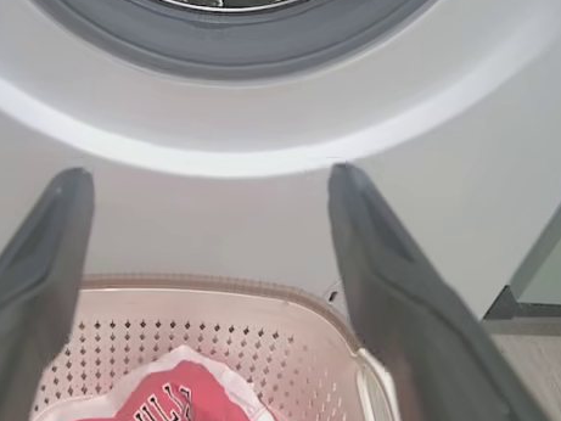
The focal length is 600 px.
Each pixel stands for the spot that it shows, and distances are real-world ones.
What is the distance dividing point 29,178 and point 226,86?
174mm

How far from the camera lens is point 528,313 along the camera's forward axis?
2.309ft

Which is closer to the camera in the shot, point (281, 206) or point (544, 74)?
point (544, 74)

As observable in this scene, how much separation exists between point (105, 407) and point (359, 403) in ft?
0.71

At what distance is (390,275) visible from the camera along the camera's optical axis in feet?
0.26

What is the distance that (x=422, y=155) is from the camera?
1.529 feet

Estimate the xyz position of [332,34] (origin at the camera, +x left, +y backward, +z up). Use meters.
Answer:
(-0.036, -0.408, 0.123)

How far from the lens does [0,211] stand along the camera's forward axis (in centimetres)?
48.1

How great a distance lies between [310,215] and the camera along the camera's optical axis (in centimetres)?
50.6

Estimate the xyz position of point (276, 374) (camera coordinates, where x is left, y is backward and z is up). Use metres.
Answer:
(0.004, -0.548, -0.144)

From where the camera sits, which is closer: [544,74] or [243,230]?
[544,74]

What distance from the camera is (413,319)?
7.5cm

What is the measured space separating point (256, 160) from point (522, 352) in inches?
16.95

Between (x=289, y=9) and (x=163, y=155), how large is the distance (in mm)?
150

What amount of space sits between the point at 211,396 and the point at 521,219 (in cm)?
30.2

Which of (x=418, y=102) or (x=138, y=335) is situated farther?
(x=138, y=335)

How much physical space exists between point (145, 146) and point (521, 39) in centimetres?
28.3

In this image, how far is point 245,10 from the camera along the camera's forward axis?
1.334 feet

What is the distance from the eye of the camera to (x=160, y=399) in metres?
0.40

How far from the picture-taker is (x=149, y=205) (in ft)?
1.59

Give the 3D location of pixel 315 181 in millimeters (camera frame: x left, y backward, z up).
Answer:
(-28, -479, 24)
